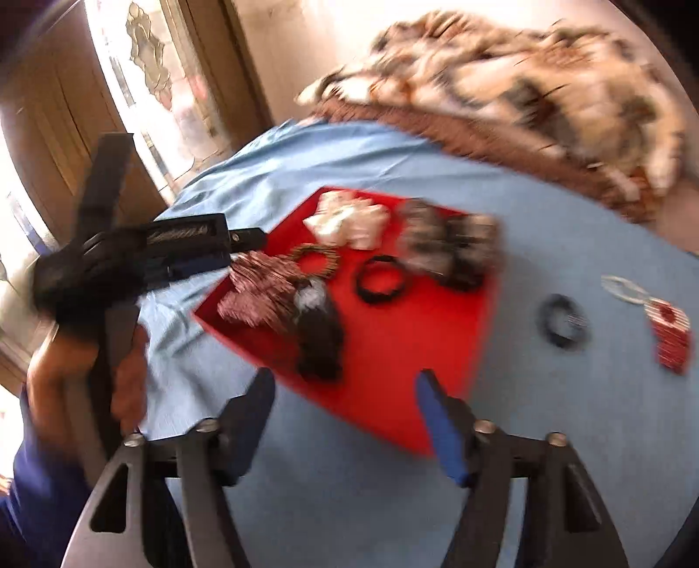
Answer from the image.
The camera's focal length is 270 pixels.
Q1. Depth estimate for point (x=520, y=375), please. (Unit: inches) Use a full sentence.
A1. From the viewpoint of this photo, point (x=520, y=375) is 7.0 in away.

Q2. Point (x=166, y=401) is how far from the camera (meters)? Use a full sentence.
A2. Looking through the camera, point (x=166, y=401) is about 0.201 m away.

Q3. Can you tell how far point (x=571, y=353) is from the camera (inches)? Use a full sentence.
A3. The camera sees point (x=571, y=353) at a depth of 6.8 in.

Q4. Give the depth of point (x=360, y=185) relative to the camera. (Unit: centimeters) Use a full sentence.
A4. The distance between the lens and point (x=360, y=185) is 38.0 cm.

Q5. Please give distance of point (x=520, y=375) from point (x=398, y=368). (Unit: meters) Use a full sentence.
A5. The estimated distance from point (x=398, y=368) to point (x=520, y=375) is 0.103 m.

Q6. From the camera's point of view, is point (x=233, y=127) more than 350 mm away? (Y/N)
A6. Y

